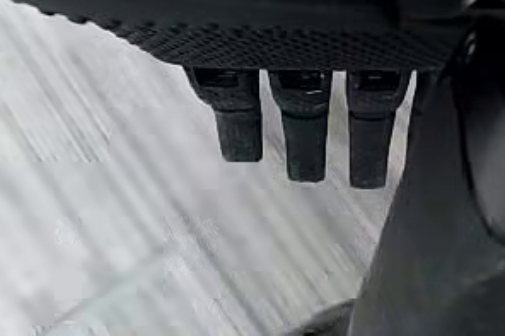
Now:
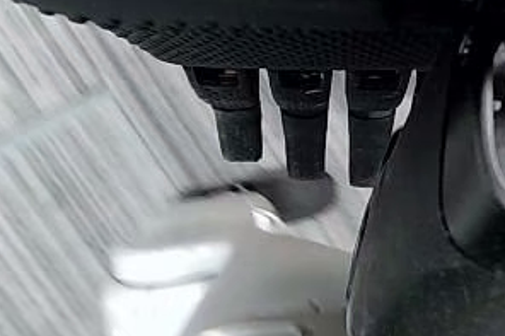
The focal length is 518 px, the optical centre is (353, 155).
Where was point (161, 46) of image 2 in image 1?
on the gripper
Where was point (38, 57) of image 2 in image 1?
[115, 223]
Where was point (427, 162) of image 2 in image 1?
on the gripper
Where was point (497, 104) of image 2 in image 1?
moved
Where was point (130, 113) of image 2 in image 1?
[200, 271]
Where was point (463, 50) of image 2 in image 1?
on the gripper
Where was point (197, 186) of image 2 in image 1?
out of view
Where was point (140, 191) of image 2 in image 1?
out of view
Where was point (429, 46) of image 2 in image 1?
on the gripper
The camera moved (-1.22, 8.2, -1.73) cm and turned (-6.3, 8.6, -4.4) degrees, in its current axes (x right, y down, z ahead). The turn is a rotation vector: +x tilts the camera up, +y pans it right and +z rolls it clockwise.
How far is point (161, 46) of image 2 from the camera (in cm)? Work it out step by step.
Match in image 1: it moves with the camera, so can't triangulate
Depth by eye ≈ 8.4 cm
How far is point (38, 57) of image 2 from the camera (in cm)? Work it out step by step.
Match in image 1: (115, 223)
Lens distortion: small
With the camera's turn undone = (115, 223) rotated by (6.3, -8.6, 4.4) degrees = (12, 146)
Disparity in y = 146 − 57 = 89 px
Pixels from centre = 146 − 155 = -9 px
Depth = (focal length × move down − pixels from centre × move ahead) ÷ disparity = (518 × 8.2 − (-9) × (-1.73)) ÷ 89 = (4247.6 − 15.57) ÷ 89 = 4232.03 ÷ 89 = 47.6 cm
